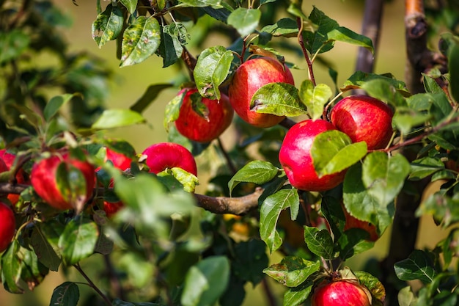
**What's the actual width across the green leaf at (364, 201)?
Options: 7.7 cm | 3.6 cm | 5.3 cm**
5.3 cm

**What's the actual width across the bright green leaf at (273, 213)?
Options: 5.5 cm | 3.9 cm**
3.9 cm

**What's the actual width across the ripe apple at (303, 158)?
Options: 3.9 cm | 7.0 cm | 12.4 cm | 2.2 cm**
7.0 cm

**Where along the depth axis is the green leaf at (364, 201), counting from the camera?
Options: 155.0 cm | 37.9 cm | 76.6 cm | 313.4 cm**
76.6 cm

